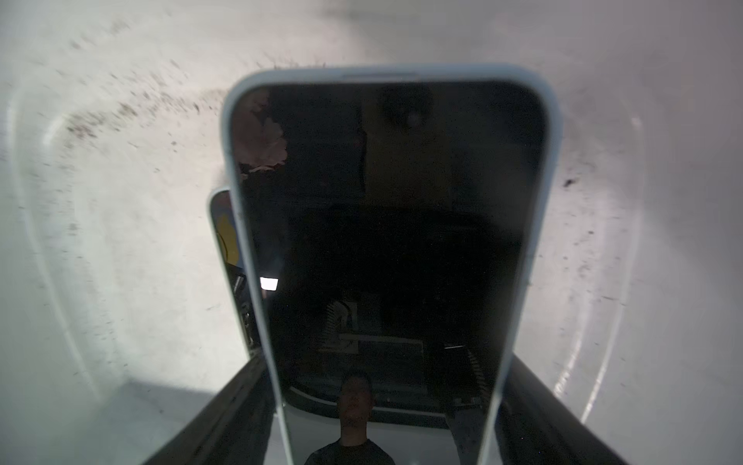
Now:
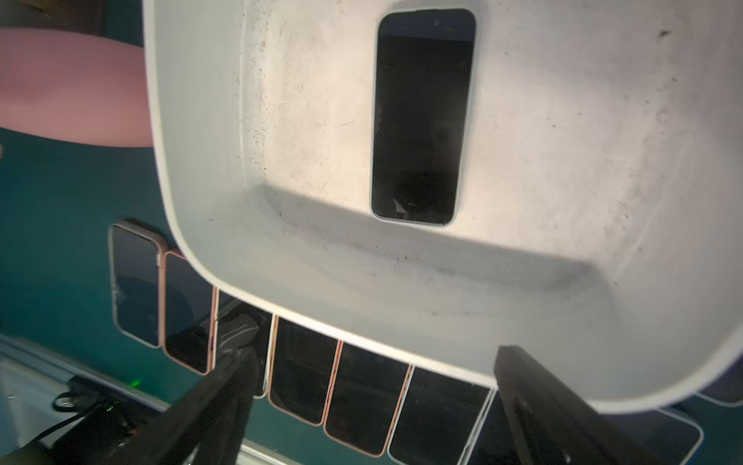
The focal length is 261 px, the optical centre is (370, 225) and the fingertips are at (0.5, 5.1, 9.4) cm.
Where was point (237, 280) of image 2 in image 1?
out of view
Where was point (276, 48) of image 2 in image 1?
[92, 229]
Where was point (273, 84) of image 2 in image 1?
[103, 271]
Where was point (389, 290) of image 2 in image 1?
out of view
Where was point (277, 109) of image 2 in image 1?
[118, 299]
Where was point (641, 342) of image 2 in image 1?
out of view
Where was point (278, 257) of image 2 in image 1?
out of view
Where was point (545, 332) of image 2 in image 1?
out of view
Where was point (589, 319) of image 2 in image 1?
out of view
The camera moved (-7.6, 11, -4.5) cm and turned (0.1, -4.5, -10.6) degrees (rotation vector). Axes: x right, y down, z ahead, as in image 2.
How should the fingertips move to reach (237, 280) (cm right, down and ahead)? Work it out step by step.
Match in image 1: out of view, so can't triangulate
Depth ≈ 19.2 cm
Right of the camera ≈ -9.8 cm
Down from the camera ≈ 3.8 cm
Offset = (right, down, depth) − fingertips = (-9.8, 3.8, 19.2) − (0.5, 5.1, 9.4) = (-10.3, -1.3, 9.8) cm
Between the fingers? no
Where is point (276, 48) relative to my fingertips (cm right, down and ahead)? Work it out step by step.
Match in image 1: (92, 229)
Lens distortion: small
With the camera's turn undone = (92, 229) rotated by (-0.1, 4.5, 10.6) degrees = (136, 184)
Shift in x = 136 − 276 = -140 px
Pixels from centre = 136 − 370 = -234 px
Depth = (focal length × move right − pixels from centre × move ahead) / shift = (261 × (-7.6) − (-234) × (-4.5)) / (-140) = (-1983.6 − 1053) / (-140) = -3036.6 / (-140) = 21.7 cm
Right of the camera ≈ -7.7 cm
Down from the camera ≈ -13.7 cm
Offset = (right, down, depth) − fingertips = (-7.7, -13.7, 21.7) − (0.5, 5.1, 9.4) = (-8.2, -18.8, 12.3) cm
Between the fingers? no
